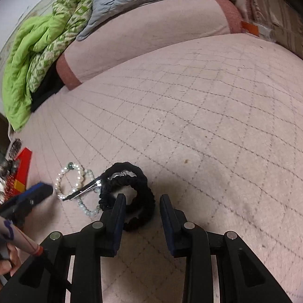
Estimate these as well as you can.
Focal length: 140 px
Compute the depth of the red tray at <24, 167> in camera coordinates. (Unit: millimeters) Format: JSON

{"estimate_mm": 264}

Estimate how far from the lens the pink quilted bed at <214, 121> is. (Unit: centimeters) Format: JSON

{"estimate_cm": 16.3}

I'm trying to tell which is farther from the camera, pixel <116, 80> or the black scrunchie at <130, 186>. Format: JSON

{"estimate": "pixel <116, 80>"}

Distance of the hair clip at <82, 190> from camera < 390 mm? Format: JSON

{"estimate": true}

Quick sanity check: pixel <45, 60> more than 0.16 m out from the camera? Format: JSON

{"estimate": true}

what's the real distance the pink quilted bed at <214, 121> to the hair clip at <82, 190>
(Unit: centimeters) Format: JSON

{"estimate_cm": 19.5}

